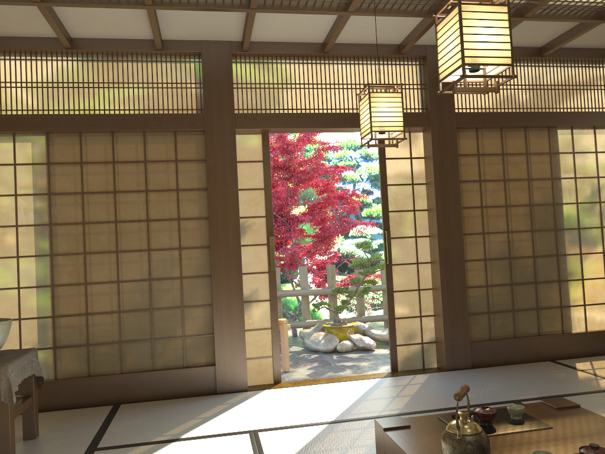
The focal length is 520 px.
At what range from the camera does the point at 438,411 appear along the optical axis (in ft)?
11.8

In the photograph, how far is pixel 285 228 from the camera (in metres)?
7.56

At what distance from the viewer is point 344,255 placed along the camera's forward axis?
11.2 meters

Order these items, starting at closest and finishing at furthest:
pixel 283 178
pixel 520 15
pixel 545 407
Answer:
pixel 545 407 → pixel 520 15 → pixel 283 178

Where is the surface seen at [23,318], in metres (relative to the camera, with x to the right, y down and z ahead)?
(-2.24, 0.74, 4.20)

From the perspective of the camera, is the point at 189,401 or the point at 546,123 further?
the point at 546,123

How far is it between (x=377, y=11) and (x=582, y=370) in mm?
3429

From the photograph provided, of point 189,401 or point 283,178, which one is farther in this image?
point 283,178

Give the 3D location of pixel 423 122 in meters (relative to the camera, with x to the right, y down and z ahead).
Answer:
(1.12, -0.96, 4.81)

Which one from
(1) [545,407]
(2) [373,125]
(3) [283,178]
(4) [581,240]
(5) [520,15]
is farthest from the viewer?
(3) [283,178]

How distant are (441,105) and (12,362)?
13.0 feet

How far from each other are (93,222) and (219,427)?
1.99 meters

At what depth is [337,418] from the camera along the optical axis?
357cm

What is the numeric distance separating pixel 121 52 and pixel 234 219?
1.69 m

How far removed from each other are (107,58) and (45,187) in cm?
119

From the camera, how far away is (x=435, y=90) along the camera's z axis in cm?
484

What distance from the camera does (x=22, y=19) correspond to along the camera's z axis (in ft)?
12.9

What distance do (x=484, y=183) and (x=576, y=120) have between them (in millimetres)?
1128

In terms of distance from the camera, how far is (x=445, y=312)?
15.6ft

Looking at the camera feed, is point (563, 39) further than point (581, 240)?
No

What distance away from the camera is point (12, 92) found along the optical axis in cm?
428

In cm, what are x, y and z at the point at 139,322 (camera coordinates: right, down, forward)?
(-136, 80, 437)

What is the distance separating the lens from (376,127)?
10.5 feet
